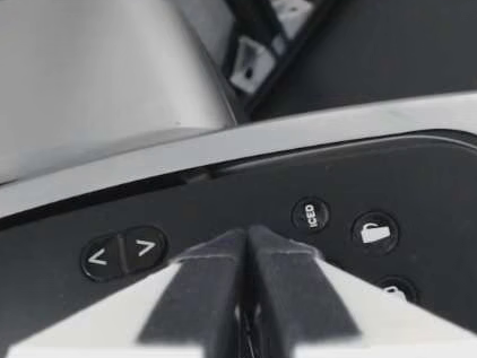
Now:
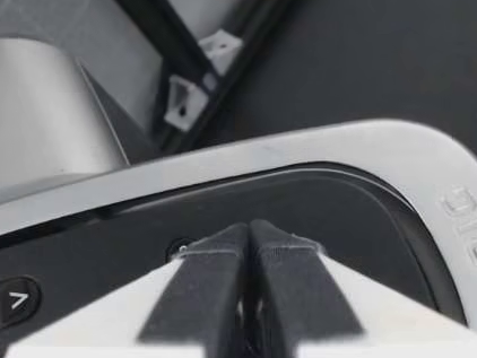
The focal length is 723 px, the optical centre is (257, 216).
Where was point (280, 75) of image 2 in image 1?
[348, 41]
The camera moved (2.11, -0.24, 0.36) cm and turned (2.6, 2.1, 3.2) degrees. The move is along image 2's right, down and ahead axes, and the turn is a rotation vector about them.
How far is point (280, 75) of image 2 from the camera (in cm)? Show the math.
Same point in image 1: (348, 41)
Lens distortion: small
With the camera's turn undone = (348, 41) rotated by (-2.6, -2.1, -3.2) degrees = (312, 72)
Parallax in x = 312 - 280 = 32 px
Pixels from centre = 312 - 257 = 55 px
Depth = (focal length * move right - pixels from centre * move ahead) / parallax = (723 * 2.11 - 55 * 0.36) / 32 = (1525.53 - 19.8) / 32 = 1505.73 / 32 = 47.1 cm
